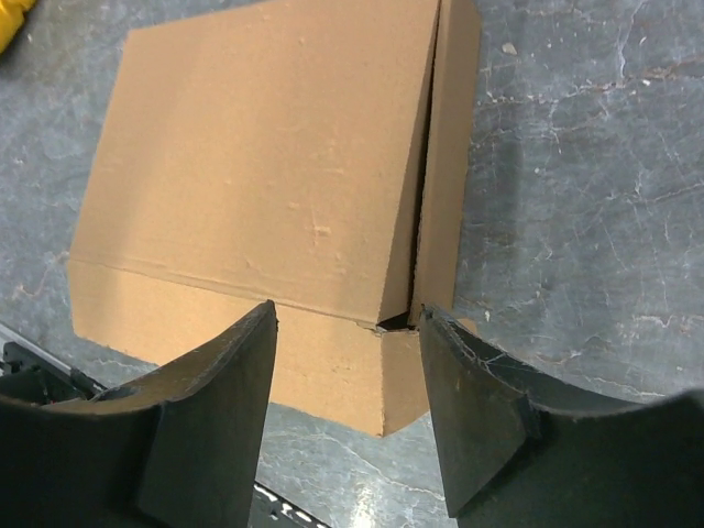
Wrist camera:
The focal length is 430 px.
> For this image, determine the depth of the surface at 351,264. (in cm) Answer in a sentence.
In this image, the depth of the surface at 351,264 is roughly 20.2 centimeters.
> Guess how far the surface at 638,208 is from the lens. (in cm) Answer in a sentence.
The camera sees the surface at 638,208 at a depth of 22.8 centimeters.
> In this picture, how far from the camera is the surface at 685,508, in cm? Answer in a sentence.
The range from the camera to the surface at 685,508 is 3.6 centimeters.
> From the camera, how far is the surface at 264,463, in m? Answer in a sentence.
The estimated depth of the surface at 264,463 from the camera is 0.371 meters.
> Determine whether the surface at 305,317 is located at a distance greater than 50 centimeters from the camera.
no
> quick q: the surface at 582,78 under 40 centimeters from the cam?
yes
